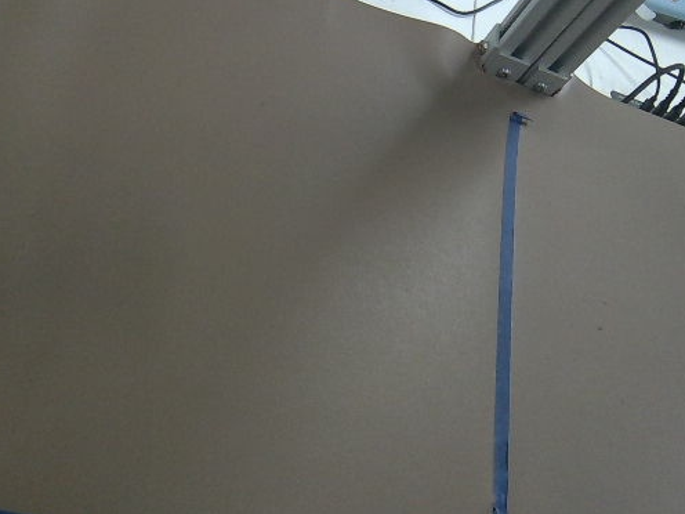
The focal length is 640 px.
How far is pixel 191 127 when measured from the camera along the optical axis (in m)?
0.403

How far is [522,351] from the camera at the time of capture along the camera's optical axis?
41.5cm

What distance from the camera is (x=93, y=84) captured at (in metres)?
0.392

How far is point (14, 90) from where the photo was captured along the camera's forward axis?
37.3cm

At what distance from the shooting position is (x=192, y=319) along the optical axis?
13.88 inches

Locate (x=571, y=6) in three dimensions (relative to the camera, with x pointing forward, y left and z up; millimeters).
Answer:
(443, -156, 171)

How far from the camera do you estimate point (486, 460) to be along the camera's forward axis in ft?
1.222

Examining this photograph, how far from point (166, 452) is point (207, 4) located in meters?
0.302

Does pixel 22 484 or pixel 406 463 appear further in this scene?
pixel 406 463

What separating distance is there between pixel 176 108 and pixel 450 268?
20.5 centimetres

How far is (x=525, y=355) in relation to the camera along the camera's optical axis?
41.4cm

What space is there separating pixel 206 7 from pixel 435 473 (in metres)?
0.340

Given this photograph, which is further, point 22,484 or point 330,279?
point 330,279

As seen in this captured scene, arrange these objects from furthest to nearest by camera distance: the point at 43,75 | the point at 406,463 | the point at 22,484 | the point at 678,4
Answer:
the point at 678,4 > the point at 43,75 > the point at 406,463 > the point at 22,484

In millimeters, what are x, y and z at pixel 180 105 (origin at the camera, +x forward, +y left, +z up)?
(407, 104, 97)

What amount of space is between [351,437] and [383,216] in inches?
5.74

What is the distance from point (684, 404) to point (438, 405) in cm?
18.7

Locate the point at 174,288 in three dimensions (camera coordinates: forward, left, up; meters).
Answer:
(0.357, 0.094, -0.017)

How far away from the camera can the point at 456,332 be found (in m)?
0.404

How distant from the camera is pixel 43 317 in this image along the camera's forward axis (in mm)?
327

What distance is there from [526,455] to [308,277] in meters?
0.166

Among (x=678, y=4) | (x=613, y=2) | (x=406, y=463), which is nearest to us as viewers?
(x=406, y=463)

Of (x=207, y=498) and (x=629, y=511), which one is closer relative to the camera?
(x=207, y=498)
